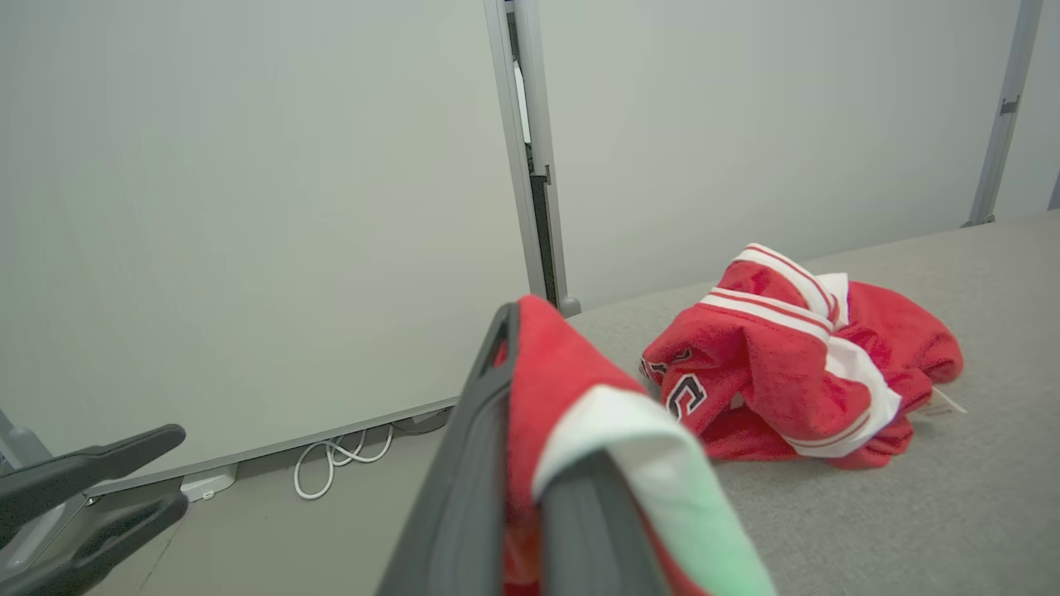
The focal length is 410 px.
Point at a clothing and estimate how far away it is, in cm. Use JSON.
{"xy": [797, 362], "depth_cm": 21.6}
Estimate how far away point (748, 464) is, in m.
0.260
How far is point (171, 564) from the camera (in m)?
0.661
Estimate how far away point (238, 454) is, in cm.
78.5
